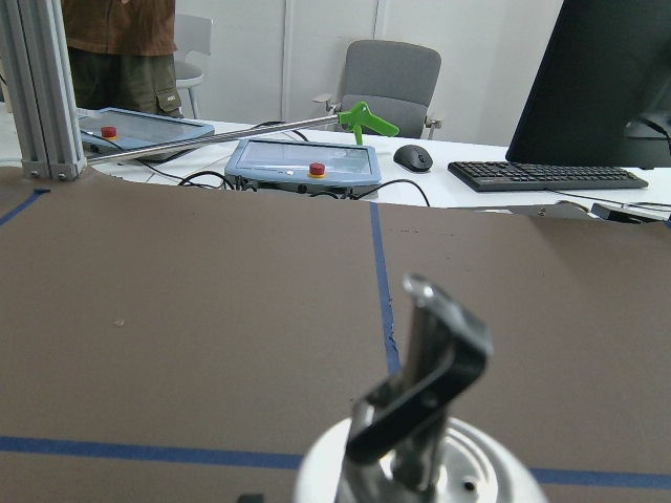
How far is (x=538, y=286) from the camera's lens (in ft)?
1.614

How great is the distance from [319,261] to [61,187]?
1.105 feet

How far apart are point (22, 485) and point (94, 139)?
2.740ft

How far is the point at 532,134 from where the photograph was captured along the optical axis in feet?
2.311

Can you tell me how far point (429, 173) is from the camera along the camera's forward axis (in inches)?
41.66

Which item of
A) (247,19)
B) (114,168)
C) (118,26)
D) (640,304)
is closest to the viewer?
(640,304)

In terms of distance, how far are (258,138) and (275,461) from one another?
87.2 centimetres

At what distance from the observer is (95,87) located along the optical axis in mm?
1460

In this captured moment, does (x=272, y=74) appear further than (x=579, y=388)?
Yes

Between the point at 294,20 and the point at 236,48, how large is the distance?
1.014ft

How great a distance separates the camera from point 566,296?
1.577ft

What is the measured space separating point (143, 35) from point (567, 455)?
5.074 feet

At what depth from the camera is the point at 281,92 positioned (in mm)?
2424

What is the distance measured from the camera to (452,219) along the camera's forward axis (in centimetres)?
61.6

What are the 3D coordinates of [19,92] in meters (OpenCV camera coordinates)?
(-0.355, -0.176, 0.540)

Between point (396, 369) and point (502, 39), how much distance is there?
2.349 metres

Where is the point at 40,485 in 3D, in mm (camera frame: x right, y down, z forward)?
(-160, 128, 261)

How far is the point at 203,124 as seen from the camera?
1.124 m

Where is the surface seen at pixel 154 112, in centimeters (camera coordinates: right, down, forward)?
(-58.8, -44.4, 156.4)

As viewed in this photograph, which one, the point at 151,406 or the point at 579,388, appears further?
the point at 579,388

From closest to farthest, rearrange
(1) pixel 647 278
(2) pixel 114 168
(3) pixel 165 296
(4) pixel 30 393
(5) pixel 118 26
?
(4) pixel 30 393, (3) pixel 165 296, (1) pixel 647 278, (2) pixel 114 168, (5) pixel 118 26

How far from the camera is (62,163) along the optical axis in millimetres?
582

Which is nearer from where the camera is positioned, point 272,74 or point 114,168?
point 114,168
